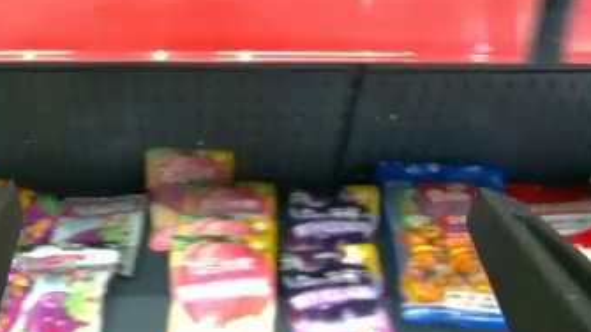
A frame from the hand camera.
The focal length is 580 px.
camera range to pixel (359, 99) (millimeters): 717
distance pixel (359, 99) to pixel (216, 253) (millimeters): 250
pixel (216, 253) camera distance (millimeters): 628
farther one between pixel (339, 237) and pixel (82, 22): pixel (339, 237)
